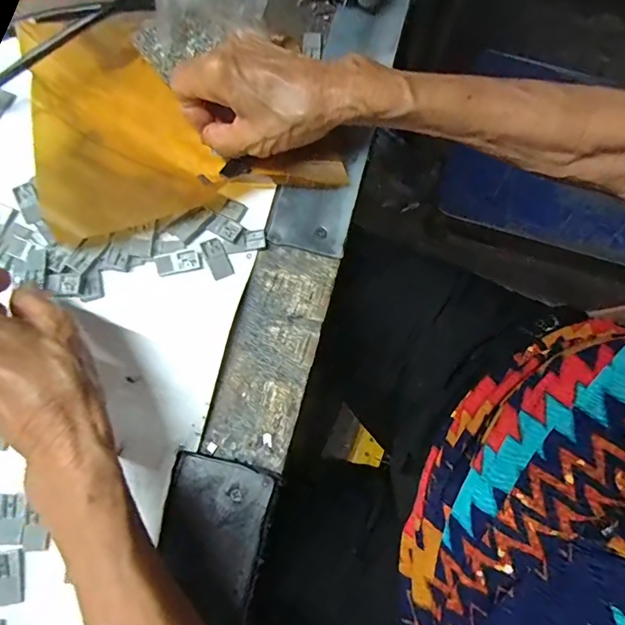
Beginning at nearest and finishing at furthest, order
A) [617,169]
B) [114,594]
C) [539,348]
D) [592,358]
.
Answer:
[114,594]
[592,358]
[617,169]
[539,348]

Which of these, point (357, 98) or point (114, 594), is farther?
point (357, 98)

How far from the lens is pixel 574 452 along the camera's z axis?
0.241 m

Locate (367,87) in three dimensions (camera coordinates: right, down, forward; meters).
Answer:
(0.031, -0.129, 0.272)

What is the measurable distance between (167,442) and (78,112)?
0.243 m

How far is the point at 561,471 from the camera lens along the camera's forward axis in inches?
9.56

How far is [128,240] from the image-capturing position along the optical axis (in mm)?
311

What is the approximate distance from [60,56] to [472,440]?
0.402 meters

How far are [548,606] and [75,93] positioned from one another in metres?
0.429

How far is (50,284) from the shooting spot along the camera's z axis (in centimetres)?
30.1

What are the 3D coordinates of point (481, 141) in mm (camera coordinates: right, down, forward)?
(107, -108, 299)

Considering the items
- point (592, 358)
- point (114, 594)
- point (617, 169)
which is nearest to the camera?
point (114, 594)

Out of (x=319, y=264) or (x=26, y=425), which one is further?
(x=319, y=264)

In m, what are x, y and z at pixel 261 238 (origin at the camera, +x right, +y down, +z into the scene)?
(-0.034, -0.049, 0.316)

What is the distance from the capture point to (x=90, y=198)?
0.301m

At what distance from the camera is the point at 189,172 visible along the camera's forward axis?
0.330m

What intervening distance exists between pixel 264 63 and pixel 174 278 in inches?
5.53

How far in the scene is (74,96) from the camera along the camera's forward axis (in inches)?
13.63

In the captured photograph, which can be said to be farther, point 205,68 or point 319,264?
point 319,264

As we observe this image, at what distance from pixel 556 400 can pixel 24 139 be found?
38.8 cm

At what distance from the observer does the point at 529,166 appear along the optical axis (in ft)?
1.011

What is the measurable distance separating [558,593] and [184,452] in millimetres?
203

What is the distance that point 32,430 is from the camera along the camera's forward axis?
20.8cm
